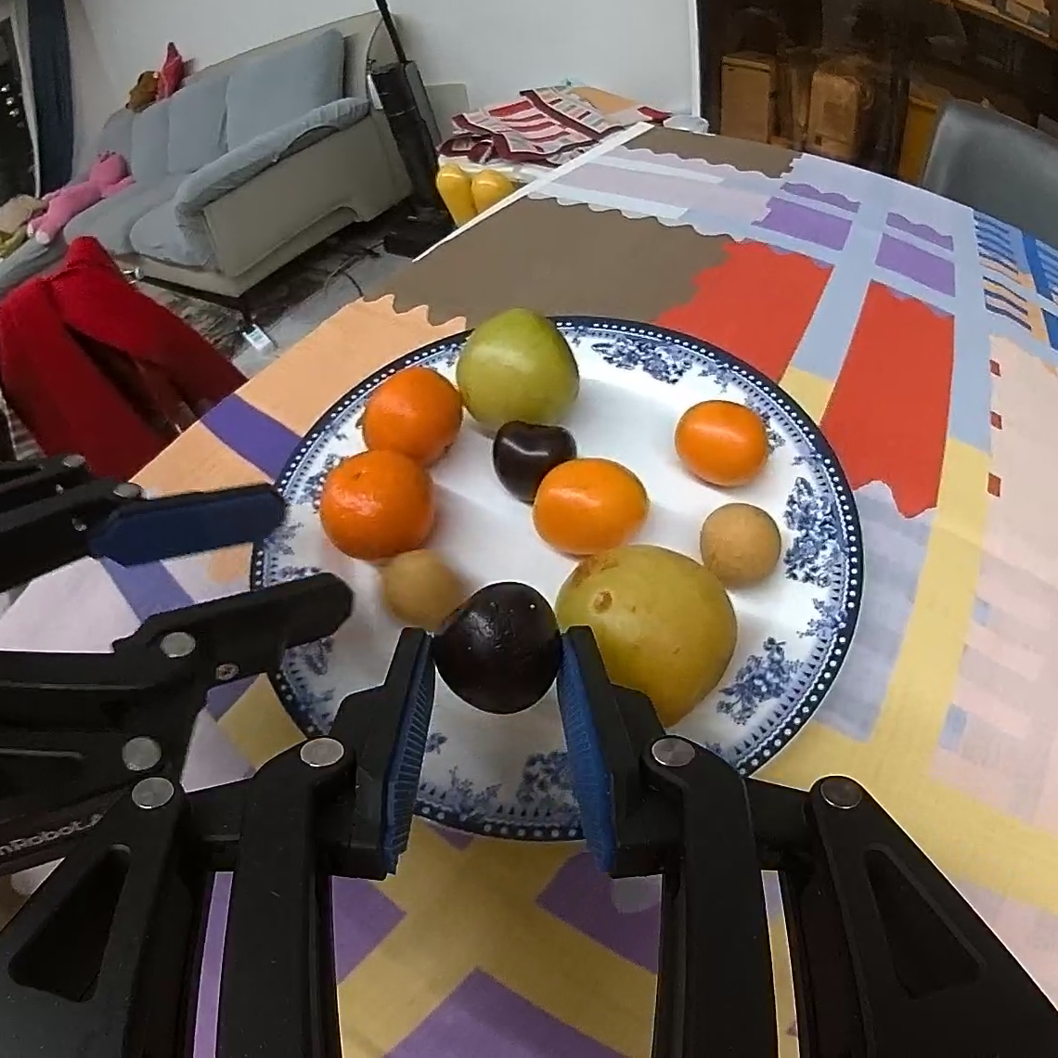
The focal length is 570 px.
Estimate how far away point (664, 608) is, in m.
0.128
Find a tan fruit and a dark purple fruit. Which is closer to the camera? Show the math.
Tan fruit: at (422, 590), depth ≈ 16.6 cm
Dark purple fruit: at (501, 646), depth ≈ 10.7 cm
Depths: 10.7 < 16.6
Answer: dark purple fruit
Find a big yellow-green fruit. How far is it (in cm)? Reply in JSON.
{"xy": [650, 627], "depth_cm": 12.7}
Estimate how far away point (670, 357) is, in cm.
23.9
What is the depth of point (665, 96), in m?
1.237
